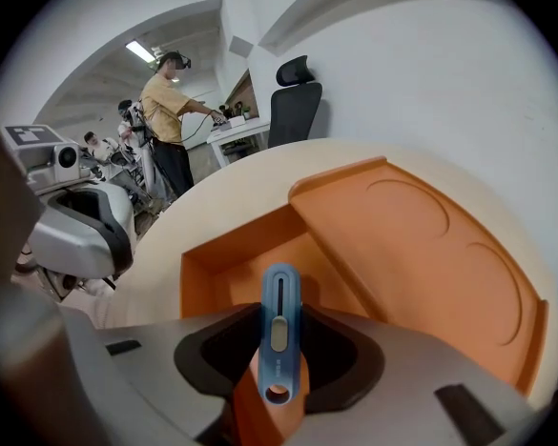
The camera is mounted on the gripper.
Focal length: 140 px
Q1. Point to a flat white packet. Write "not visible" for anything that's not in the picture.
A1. not visible

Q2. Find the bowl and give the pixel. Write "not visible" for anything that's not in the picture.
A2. not visible

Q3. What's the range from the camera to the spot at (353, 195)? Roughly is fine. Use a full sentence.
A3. The photo places the spot at (353, 195) at a depth of 13 cm.

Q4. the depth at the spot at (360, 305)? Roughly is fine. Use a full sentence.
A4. The spot at (360, 305) appears at a camera distance of 12 cm.

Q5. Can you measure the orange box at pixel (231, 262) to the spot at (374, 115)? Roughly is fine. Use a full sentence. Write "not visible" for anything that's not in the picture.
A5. The vector from the orange box at pixel (231, 262) to the spot at (374, 115) has a length of 82 cm.

